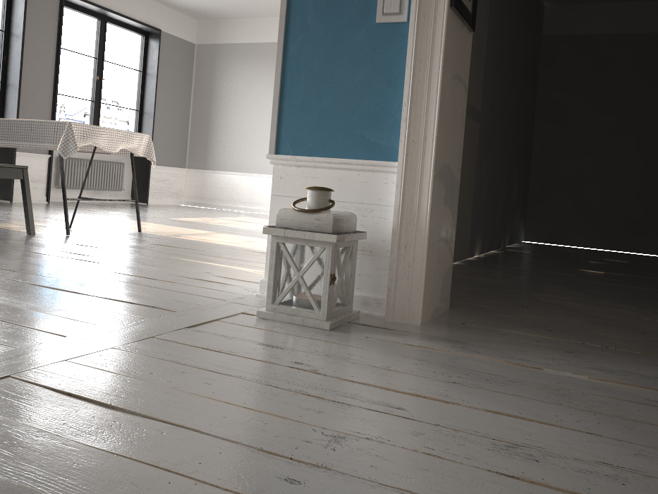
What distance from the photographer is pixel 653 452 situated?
1288 mm

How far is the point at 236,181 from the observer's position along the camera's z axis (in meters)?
9.74

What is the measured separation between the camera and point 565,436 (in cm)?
134

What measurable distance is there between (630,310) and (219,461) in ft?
8.43

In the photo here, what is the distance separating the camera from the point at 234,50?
380 inches

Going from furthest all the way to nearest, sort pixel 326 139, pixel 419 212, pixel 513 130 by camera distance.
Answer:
pixel 513 130 > pixel 326 139 > pixel 419 212

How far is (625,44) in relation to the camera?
7320 mm

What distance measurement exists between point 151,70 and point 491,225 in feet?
19.4

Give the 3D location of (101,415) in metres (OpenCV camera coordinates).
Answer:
(-0.45, 0.33, 1.26)

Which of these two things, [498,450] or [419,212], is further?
[419,212]

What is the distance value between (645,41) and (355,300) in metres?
6.59

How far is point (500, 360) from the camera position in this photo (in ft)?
6.25

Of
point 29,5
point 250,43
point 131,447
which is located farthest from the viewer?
point 250,43

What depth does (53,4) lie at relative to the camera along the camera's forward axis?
7450 millimetres

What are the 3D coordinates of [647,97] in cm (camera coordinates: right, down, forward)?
(379, -178, 726)

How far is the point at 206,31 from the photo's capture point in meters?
9.85

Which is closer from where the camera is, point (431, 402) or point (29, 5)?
point (431, 402)

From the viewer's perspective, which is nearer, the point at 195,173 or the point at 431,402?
the point at 431,402

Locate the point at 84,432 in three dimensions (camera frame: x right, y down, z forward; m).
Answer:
(-0.45, 0.34, 1.17)

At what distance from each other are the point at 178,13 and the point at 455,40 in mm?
8166

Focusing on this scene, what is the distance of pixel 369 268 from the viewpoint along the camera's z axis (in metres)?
2.42

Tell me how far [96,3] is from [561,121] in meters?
6.18

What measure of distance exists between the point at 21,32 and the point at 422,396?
7316 millimetres
